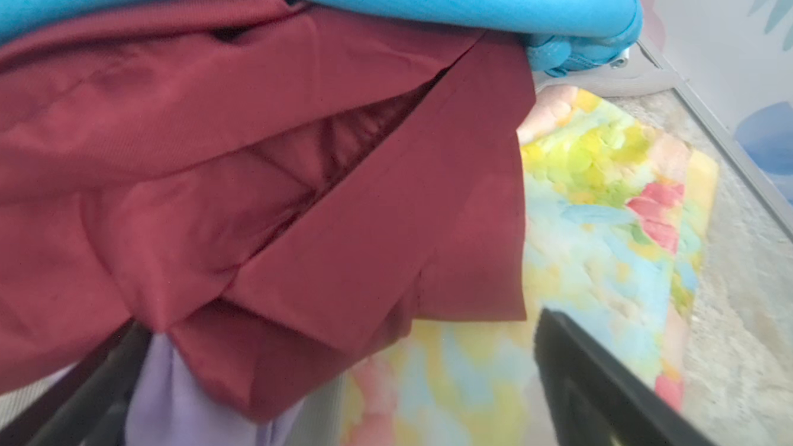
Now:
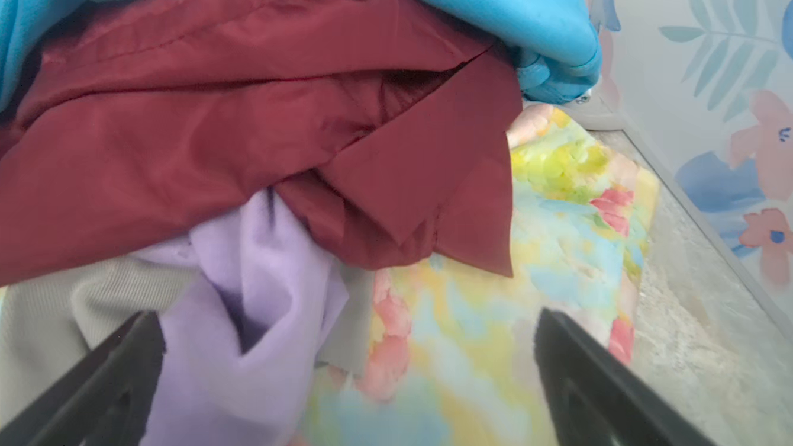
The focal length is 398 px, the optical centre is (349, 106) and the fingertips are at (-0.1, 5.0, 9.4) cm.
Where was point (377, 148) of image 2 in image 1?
[307, 242]
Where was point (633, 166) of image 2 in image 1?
[684, 149]
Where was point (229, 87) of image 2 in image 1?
[83, 190]
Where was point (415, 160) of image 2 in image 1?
[371, 235]
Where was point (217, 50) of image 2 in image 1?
[17, 165]
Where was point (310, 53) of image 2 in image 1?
[169, 141]
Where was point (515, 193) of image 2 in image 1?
[528, 206]
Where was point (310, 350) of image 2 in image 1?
out of view
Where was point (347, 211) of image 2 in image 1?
[271, 336]
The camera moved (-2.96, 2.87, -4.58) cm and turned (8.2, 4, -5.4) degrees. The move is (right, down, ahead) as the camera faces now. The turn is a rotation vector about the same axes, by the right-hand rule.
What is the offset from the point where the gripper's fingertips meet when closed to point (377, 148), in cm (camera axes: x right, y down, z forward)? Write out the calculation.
Same point in image 1: (307, 242)
Lens distortion: small
Corrected for the turn = (307, 242) rotated by (-8.2, -4, 5.4) degrees = (259, 305)
Disparity in y = 305 - 148 = 157 px
Pixels from centre = 305 - 106 = 199 px
Depth = (focal length · move down - pixels from centre · move ahead) / disparity = (398 · 2.87 - 199 · (-4.58)) / 157 = (1142.26 - (-911.42)) / 157 = 2053.68 / 157 = 13.1 cm
Right of the camera = (x - centre x) · depth / focal length = (377 - 349) · 13.1 / 398 = 0.9 cm
Down from the camera = (y - centre y) · depth / focal length = (148 - 106) · 13.1 / 398 = 1.4 cm
Offset = (right, down, depth) - fingertips = (0.9, 1.4, 13.1) - (-0.1, 5.0, 9.4) = (1.0, -3.6, 3.7) cm
Between the fingers? no
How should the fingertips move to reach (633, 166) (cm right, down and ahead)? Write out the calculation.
Same point in image 1: (684, 149)
Lens distortion: small
Corrected for the turn = (684, 149) rotated by (-8.2, -4, 5.4) degrees = (640, 234)
Disparity in y = 234 - 166 = 68 px
Pixels from centre = 234 - 106 = 128 px
Depth = (focal length · move down - pixels from centre · move ahead) / disparity = (398 · 2.87 - 128 · (-4.58)) / 68 = (1142.26 - (-586.24)) / 68 = 1728.5 / 68 = 25.4 cm
Right of the camera ≈ 18.3 cm
Down from the camera ≈ 3.6 cm
Offset = (right, down, depth) - fingertips = (18.3, 3.6, 25.4) - (-0.1, 5.0, 9.4) = (18.4, -1.4, 16.0) cm
Between the fingers? no
